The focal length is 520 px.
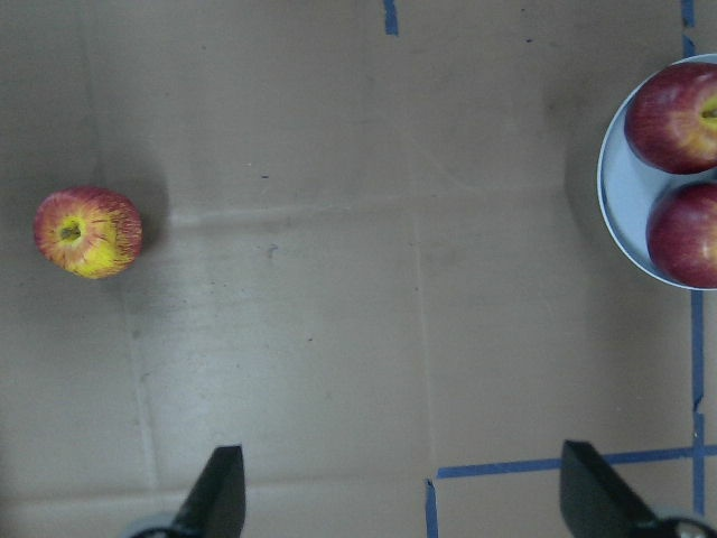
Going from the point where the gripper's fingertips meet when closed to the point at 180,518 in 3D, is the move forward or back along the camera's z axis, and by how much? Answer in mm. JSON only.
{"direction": "back", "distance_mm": 48}

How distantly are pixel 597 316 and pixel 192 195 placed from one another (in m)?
0.355

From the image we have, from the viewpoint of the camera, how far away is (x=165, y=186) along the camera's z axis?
0.429 metres

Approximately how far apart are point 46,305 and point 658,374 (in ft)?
1.729

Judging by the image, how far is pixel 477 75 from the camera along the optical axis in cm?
41.7

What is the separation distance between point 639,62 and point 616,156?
78 millimetres

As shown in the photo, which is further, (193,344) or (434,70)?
(193,344)

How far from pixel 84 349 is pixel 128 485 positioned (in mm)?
128

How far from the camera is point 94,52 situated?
417 millimetres

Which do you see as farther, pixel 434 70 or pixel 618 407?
pixel 618 407

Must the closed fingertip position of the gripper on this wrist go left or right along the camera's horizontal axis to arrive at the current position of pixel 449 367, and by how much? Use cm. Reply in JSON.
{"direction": "right", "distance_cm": 6.5}

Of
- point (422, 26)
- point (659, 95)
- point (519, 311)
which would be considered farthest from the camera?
point (519, 311)

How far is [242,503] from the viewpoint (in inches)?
5.74

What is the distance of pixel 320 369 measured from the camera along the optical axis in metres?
0.447

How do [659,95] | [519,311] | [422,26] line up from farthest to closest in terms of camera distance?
[519,311], [422,26], [659,95]

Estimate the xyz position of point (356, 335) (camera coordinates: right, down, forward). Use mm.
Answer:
(-3, 55, 444)

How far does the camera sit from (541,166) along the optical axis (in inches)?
16.77

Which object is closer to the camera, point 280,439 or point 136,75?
point 136,75

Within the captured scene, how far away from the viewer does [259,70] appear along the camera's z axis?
1.371ft

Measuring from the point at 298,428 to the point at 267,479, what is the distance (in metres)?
0.054

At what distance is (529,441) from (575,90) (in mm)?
298

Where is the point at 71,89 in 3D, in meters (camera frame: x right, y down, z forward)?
(-0.234, -0.147, 0.420)

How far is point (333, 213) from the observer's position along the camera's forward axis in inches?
16.98

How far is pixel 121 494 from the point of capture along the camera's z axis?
0.459 m

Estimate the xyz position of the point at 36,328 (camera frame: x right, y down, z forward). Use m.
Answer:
(-0.276, 0.050, 0.443)

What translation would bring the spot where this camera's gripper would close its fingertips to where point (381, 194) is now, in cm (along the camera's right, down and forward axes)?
(0.5, -12.1, 26.9)

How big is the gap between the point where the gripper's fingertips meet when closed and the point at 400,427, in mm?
304
